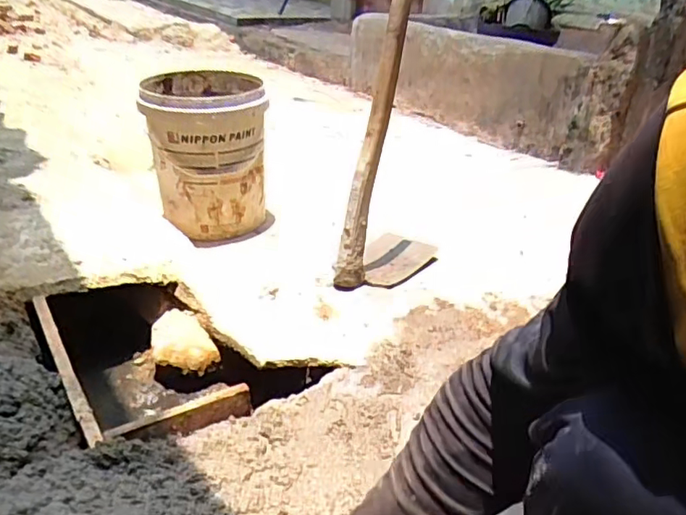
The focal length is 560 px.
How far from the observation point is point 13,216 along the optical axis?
1229 mm

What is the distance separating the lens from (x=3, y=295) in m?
0.988

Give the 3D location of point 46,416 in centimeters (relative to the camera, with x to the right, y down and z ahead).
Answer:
(-40.9, 22.1, 78.3)

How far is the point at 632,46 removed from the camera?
79.00 inches

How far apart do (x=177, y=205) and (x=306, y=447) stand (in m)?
0.841

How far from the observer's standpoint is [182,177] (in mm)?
1388

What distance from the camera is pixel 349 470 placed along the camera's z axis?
77.6 cm

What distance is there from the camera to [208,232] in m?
1.502

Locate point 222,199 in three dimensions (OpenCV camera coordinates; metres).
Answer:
(-0.304, -0.146, 1.431)

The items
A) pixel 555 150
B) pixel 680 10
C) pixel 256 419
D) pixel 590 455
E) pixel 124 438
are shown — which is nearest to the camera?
pixel 590 455

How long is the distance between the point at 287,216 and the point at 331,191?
8.47 inches

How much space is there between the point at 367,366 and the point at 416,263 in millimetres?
392

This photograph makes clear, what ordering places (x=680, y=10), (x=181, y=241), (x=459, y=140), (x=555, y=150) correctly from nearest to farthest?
(x=181, y=241)
(x=680, y=10)
(x=555, y=150)
(x=459, y=140)

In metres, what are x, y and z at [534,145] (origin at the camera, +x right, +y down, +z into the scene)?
(0.815, -0.473, 2.365)

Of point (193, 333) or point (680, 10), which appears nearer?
point (193, 333)

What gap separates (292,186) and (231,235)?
32.7 centimetres

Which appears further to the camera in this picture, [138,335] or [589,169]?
[589,169]

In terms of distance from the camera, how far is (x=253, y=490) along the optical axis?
705 mm

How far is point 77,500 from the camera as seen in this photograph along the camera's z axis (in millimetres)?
647

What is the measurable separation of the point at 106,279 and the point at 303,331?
0.392 metres

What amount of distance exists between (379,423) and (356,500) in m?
0.187

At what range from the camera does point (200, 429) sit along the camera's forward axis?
832 millimetres
